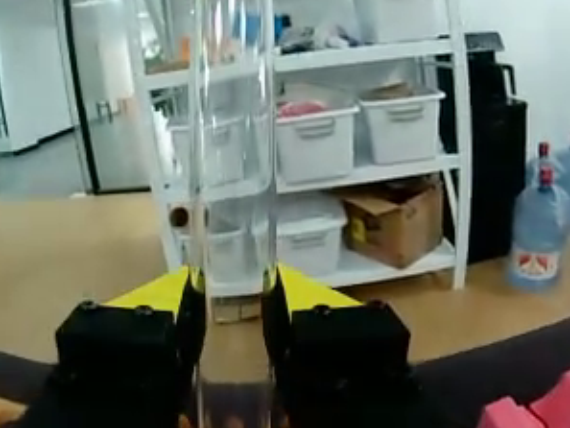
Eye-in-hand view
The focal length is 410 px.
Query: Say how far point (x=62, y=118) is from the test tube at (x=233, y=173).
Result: 4.1 m.
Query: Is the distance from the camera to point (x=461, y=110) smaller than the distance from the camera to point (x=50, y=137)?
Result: Yes.
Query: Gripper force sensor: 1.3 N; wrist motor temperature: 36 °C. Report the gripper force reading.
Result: 1.3 N
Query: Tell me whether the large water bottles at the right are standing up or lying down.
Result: They are standing upright.
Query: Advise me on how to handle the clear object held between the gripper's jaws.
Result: Grip it gently and avoid squeezing hard.
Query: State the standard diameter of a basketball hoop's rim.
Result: A standard basketball rim is 18 inches (about 46 cm) in diameter.
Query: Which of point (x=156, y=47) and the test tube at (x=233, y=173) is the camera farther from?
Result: Point (x=156, y=47).
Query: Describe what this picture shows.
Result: A gripper with black and yellow jaws holds a clear cylindrical object in front of a white shelving unit with storage bins, in a room with large water bottles on the floor.
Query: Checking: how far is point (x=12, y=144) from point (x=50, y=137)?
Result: 0.6 m.
